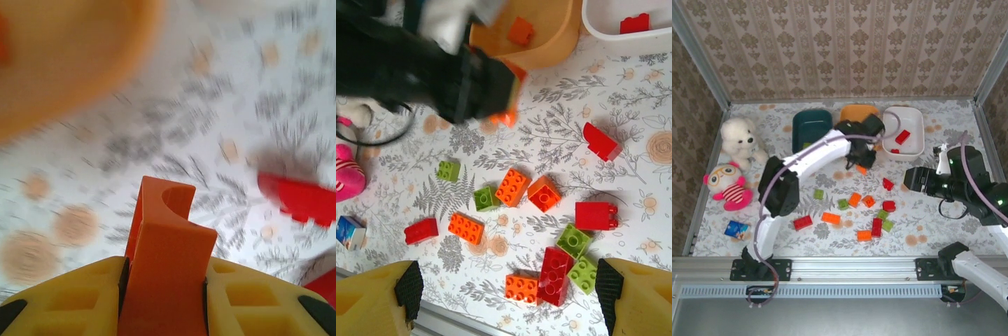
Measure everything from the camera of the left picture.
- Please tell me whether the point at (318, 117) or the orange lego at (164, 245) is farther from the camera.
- Looks like the point at (318, 117).
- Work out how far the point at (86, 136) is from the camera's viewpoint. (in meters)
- 0.179 meters or so.
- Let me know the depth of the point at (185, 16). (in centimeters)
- About 17.4 centimeters.
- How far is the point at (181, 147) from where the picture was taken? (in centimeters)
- 18.7 centimeters.
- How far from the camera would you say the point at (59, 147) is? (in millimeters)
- Depth: 179 millimeters.
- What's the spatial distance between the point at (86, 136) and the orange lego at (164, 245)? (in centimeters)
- About 13.1 centimeters apart.
